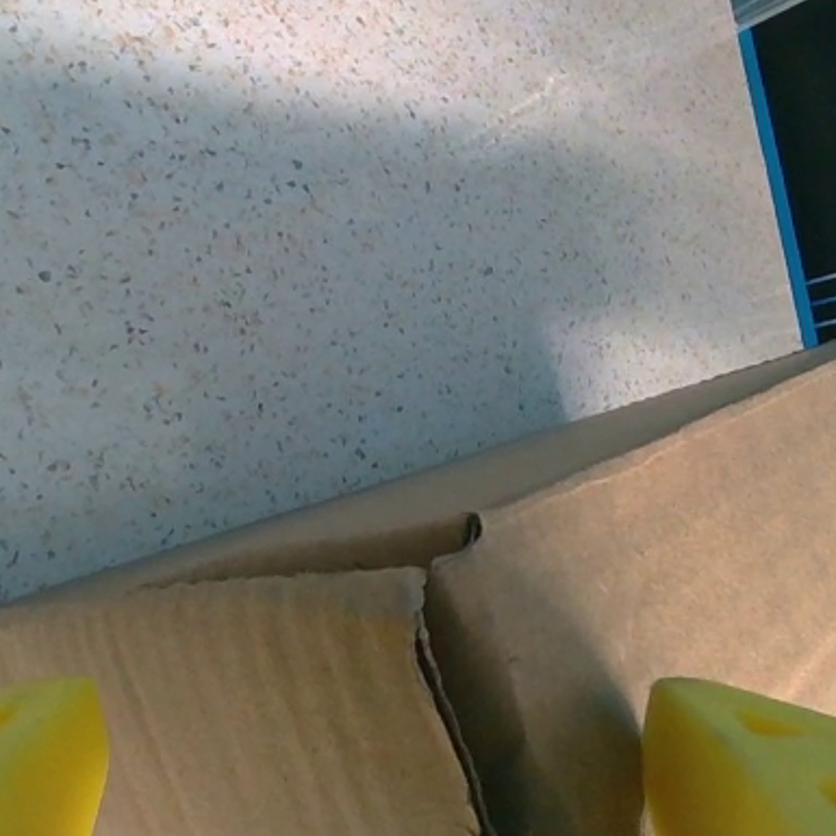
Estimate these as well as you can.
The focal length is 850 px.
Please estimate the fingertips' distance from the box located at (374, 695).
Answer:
~12 mm
